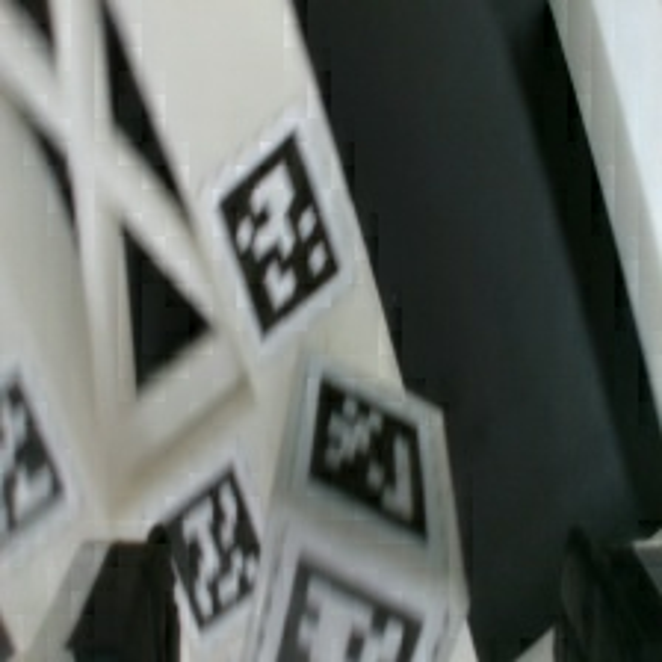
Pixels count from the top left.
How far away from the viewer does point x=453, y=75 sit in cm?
19.2cm
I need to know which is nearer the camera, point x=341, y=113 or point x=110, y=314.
point x=110, y=314
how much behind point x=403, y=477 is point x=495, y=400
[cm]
13.2cm
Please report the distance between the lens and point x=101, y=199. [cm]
11.0cm
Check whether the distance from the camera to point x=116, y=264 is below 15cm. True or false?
true
